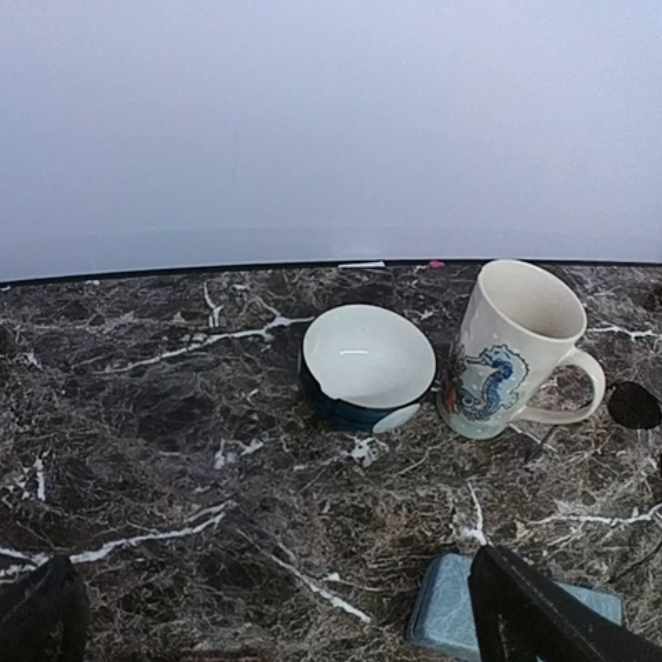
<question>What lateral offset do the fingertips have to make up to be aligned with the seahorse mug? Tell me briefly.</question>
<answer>157mm to the right.</answer>
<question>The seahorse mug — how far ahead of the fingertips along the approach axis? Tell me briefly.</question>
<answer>220mm more.</answer>
